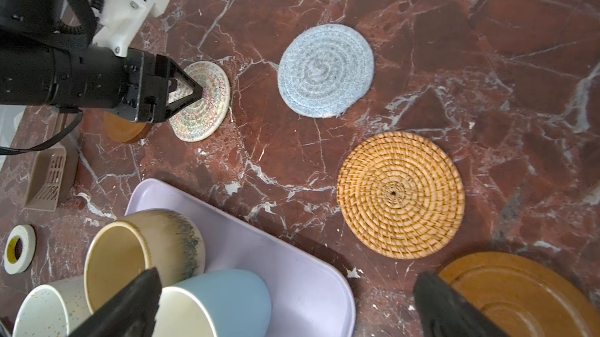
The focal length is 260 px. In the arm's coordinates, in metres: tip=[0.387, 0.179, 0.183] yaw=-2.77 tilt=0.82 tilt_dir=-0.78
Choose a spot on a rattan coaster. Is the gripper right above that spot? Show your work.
Rattan coaster: pixel (399, 195)
Where the gripper would land: (351, 236)
Error right in the image ~ 0.047 m
Error up in the image ~ 0.034 m
Image right, in the arm's axes = (cos(yaw), sin(yaw)) = (cos(-2.77), sin(-2.77)) = (-0.932, -0.363)
Image up, in the arm's axes = (-sin(yaw), cos(yaw)) = (0.363, -0.932)
Move = error right * image right + error up * image up = 0.047 * (-0.932, -0.363) + 0.034 * (0.363, -0.932) = (-0.031, -0.049) m
New position = tip + move = (0.387, 0.179) + (-0.031, -0.049) = (0.356, 0.130) m
Distance to move = sqrt((-0.031)**2 + (-0.049)**2) = 0.058 m
Lined up (within 0.02 m)? 0.058 >= 0.02, so no
